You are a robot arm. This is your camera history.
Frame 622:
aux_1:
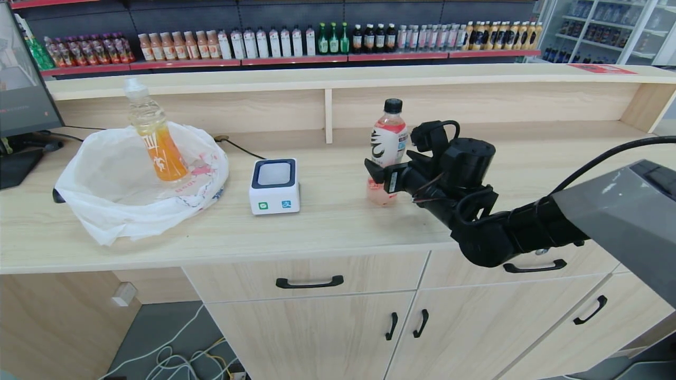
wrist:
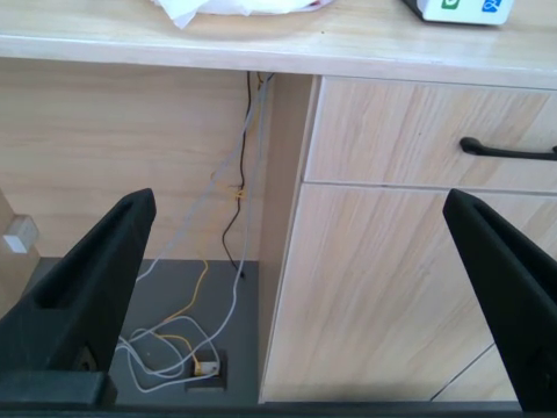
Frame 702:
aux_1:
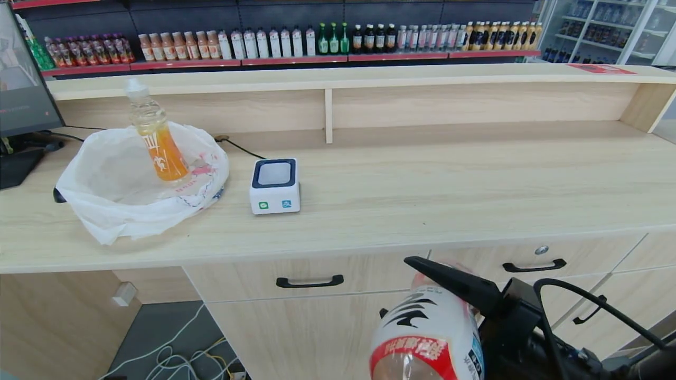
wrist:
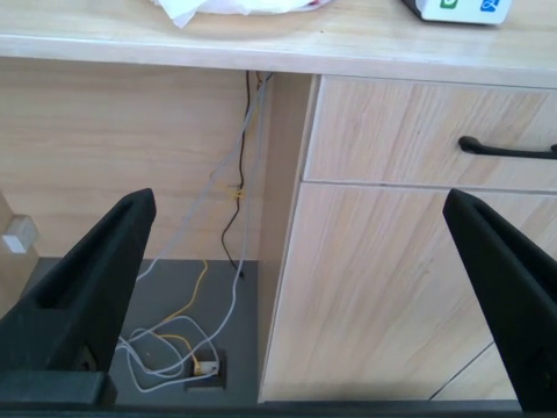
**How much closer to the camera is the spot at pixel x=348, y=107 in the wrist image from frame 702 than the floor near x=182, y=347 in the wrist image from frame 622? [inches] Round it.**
29 inches.

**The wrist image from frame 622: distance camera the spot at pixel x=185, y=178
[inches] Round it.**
42 inches.

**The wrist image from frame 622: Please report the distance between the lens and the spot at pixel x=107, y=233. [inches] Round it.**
4 inches.

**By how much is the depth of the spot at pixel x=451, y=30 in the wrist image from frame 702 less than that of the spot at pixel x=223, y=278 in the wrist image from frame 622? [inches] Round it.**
34 inches.

